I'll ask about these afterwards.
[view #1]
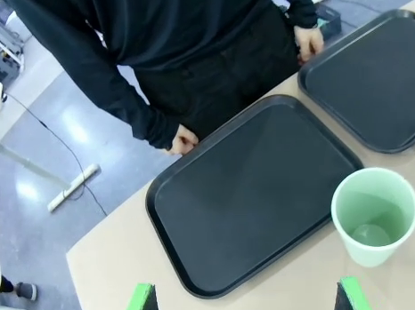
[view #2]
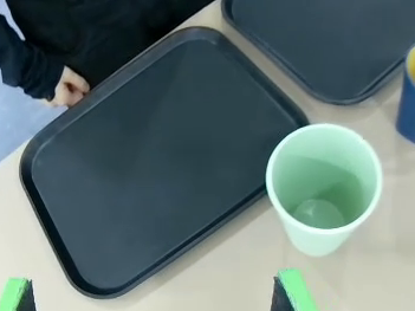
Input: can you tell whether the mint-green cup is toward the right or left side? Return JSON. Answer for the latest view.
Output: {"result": "right"}
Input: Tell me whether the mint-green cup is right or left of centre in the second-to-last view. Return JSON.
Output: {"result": "right"}
